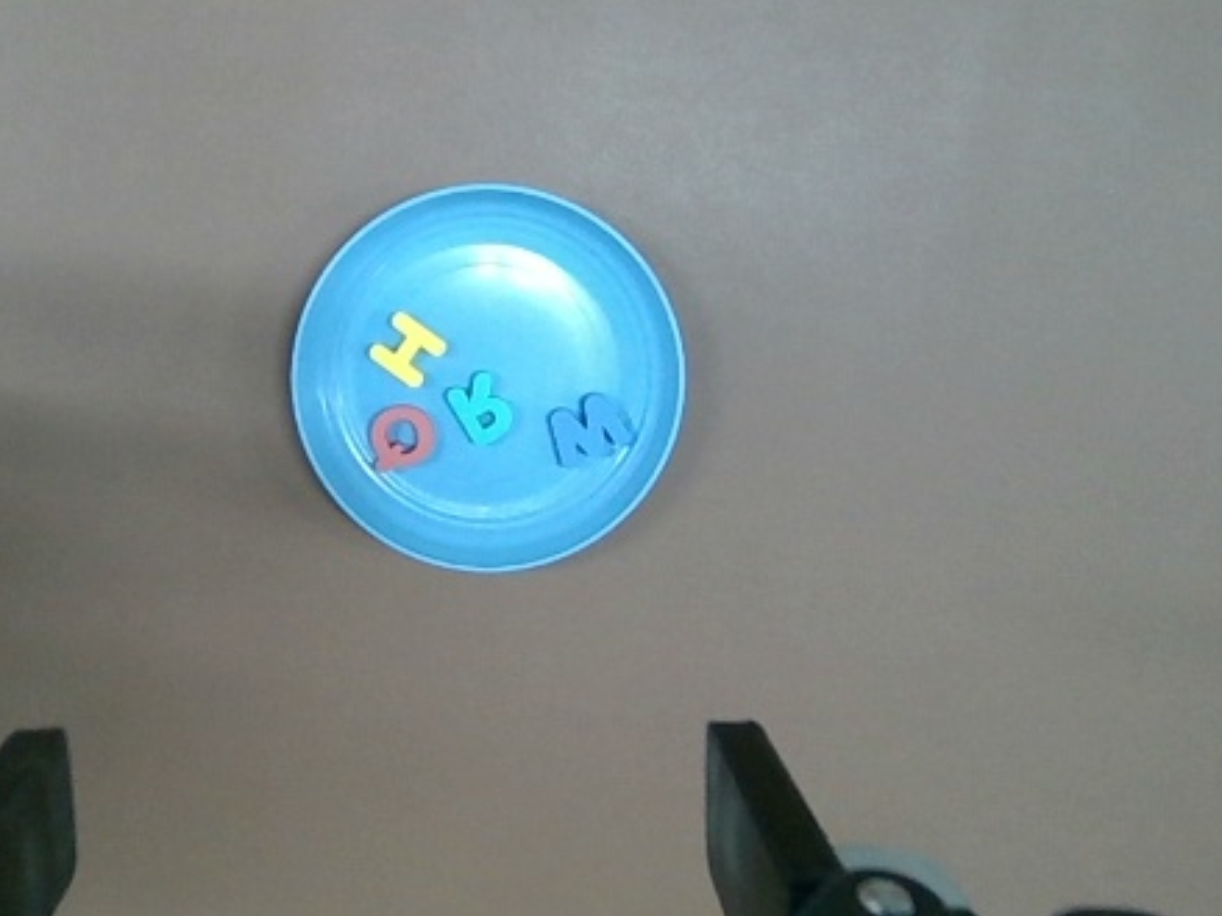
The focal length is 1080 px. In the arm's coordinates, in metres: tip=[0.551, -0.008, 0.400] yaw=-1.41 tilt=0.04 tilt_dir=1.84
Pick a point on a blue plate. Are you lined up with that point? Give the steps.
Blue plate: at (491, 354)
Where the gripper would land: (465, 368)
Error right in the picture ≈ 0.013 m
Error up in the picture ≈ 0.007 m
Picture right, in the arm's axes = (cos(yaw), sin(yaw)) = (cos(-1.41), sin(-1.41)) = (0.160, -0.987)
Picture up, in the arm's axes = (-sin(yaw), cos(yaw)) = (0.987, 0.160)
Move = error right × picture right + error up × picture up = 0.013 × (0.160, -0.987) + 0.007 × (0.987, 0.160) = (0.009, -0.012) m
New position = tip + move = (0.551, -0.008) + (0.009, -0.012) = (0.560, -0.020) m
Length of the move = √(0.009² + (-0.012)²) = 0.015 m
Lined up (within 0.02 m)? 0.015 < 0.02, so yes
